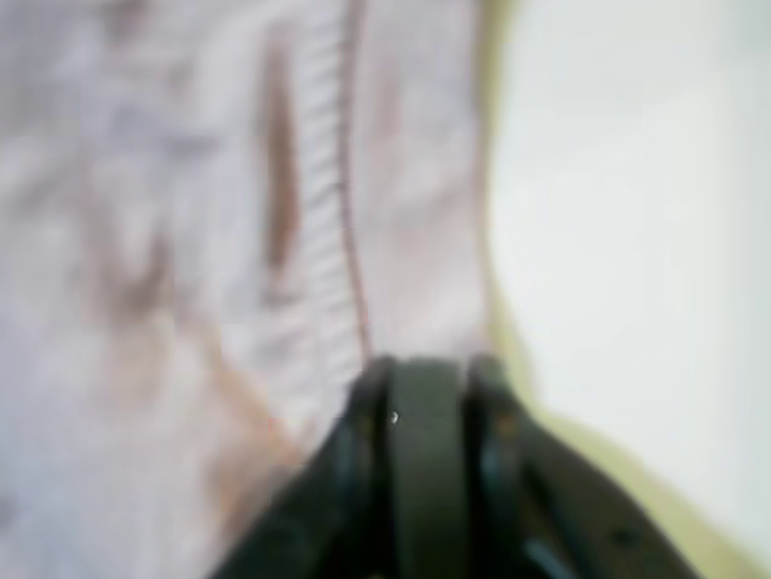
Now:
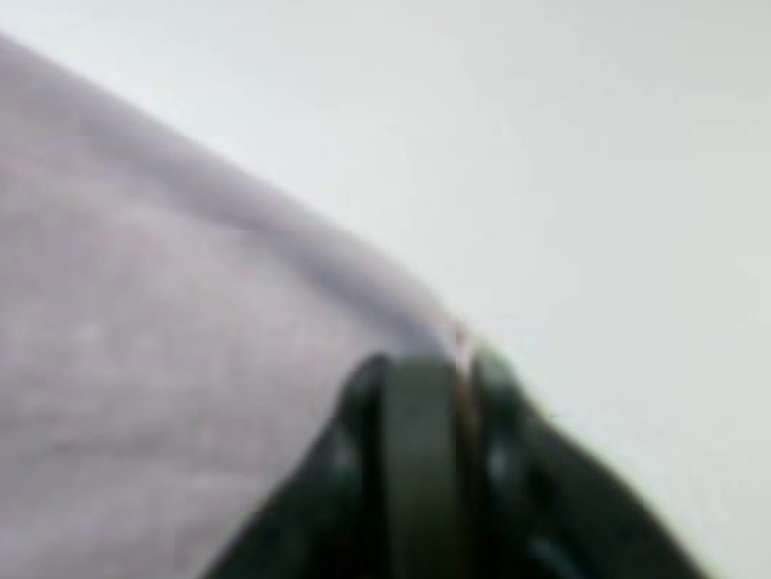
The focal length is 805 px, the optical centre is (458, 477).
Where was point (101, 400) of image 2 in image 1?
[0, 18]
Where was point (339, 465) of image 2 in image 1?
on the gripper
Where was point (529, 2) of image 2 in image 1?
out of view
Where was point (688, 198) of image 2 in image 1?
out of view
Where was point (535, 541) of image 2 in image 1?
on the gripper
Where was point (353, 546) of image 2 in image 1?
on the gripper
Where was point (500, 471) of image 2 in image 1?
on the gripper
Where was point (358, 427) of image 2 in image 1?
on the gripper
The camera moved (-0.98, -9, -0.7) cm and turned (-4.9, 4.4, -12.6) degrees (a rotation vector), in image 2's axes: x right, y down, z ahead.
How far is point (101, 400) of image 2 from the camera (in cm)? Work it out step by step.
In image 1: (0, 18)
Lens distortion: small
Corrected for the turn = (0, 18) rotated by (4.9, -4.4, 12.6) degrees = (17, -210)
Shift in y = -210 - 400 = -610 px
Pixels from centre = -210 - 477 = -687 px
Depth = (focal length * move down - pixels from centre * move ahead) / shift = (805 * (-9) - (-687) * (-0.7)) / (-610) = (-7245 - 480.9) / (-610) = -7725.9 / (-610) = 12.7 cm
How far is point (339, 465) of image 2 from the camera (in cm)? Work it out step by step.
In image 1: it moves with the camera, so can't triangulate
Depth by eye ≈ 9.4 cm
